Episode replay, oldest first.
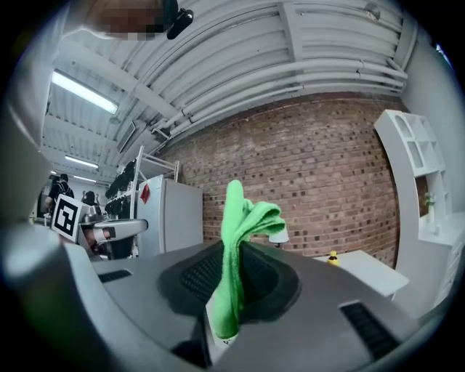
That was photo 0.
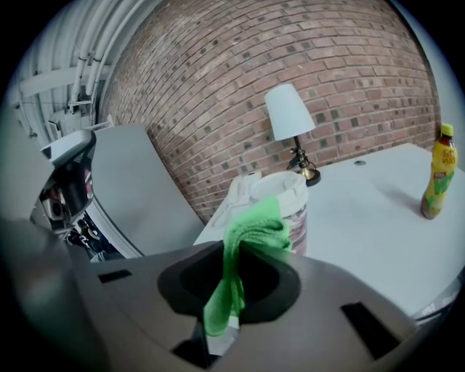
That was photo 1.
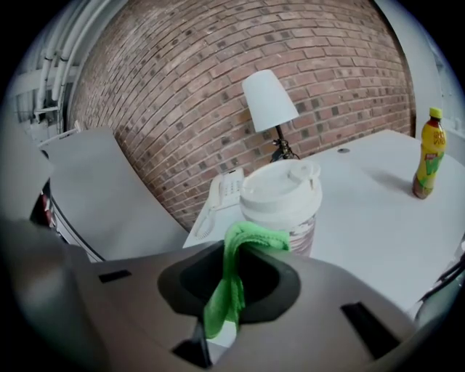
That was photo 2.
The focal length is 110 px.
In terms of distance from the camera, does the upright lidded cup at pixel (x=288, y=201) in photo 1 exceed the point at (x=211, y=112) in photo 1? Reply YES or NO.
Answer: NO
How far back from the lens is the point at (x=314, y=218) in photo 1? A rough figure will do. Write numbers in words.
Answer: twenty-seven centimetres
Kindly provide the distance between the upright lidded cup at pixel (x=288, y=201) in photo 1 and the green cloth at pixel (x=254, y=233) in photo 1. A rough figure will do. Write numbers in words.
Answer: six centimetres
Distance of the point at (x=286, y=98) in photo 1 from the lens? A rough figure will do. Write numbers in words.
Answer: twenty-eight centimetres
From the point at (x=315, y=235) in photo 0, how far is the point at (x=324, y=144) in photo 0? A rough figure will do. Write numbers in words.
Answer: eighty-nine centimetres
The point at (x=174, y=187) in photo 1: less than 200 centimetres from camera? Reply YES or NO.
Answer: YES
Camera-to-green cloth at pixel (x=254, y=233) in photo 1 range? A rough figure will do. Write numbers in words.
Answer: ten centimetres
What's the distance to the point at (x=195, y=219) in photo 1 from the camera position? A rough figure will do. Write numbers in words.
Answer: eighty-eight centimetres
